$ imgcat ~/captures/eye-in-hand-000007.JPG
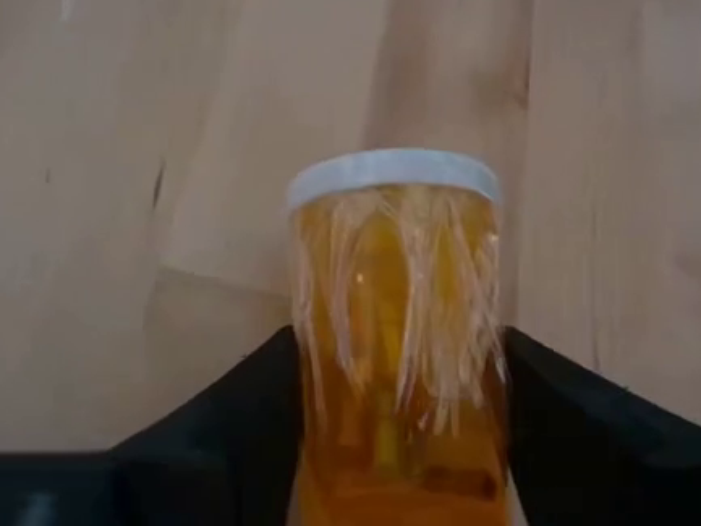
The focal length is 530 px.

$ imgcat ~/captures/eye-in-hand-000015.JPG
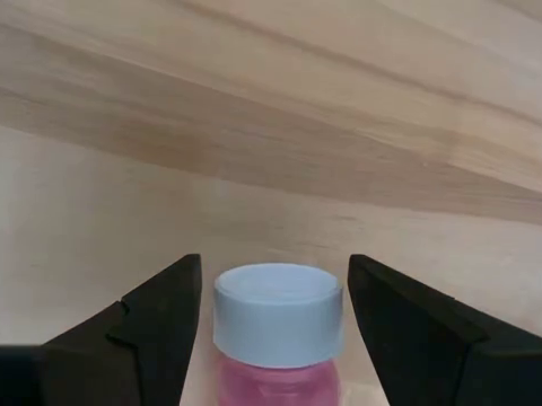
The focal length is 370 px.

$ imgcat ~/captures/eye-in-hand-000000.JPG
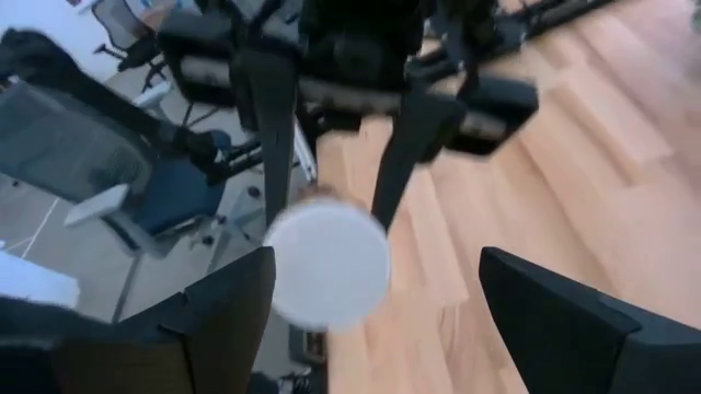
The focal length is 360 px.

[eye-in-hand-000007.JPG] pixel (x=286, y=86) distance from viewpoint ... 148 millimetres
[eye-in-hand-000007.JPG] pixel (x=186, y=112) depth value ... 137 millimetres
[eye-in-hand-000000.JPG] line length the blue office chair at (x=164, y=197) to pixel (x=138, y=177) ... 236 millimetres
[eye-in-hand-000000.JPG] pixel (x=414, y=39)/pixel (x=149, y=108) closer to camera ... Pixel (x=414, y=39)
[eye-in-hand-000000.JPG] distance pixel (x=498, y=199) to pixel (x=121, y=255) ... 2645 millimetres
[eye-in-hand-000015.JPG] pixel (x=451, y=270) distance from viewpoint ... 154 millimetres
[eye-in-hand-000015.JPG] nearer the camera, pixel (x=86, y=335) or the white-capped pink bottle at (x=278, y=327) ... Pixel (x=86, y=335)
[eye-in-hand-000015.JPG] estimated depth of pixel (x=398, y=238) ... 145 millimetres
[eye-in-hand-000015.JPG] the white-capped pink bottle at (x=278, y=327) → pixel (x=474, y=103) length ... 119 millimetres
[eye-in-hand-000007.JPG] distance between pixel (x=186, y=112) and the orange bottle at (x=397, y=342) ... 88 millimetres
